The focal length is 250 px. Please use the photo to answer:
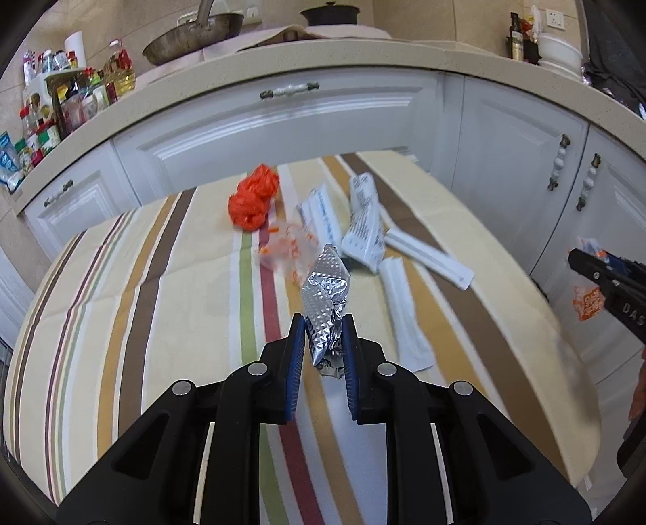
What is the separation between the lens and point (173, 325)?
0.19 meters

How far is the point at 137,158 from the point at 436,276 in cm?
57.6

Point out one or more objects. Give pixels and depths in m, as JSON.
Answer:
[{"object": "red bag", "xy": [254, 200], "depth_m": 0.258}, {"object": "striped table", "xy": [169, 306], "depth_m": 0.203}, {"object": "foil wrapper", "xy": [325, 301], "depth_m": 0.131}]

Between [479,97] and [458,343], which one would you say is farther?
[479,97]

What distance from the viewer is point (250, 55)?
326 millimetres

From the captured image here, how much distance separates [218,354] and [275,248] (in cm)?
10.2

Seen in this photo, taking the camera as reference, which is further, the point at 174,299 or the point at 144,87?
the point at 144,87

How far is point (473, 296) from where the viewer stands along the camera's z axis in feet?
0.58

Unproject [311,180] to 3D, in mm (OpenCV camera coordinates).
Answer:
(-19, -114, 343)

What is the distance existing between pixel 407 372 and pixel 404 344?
0.284ft

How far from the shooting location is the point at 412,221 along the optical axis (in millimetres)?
252

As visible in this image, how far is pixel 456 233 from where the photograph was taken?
9.15 inches

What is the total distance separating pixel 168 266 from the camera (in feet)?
0.80

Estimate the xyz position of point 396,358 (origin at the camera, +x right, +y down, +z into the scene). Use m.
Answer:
(0.048, 0.065, 0.152)

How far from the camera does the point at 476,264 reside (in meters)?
0.20

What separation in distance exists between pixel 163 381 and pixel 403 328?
0.19 m

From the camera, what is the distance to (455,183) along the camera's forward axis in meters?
0.63

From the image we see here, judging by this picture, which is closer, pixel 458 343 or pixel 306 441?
pixel 306 441
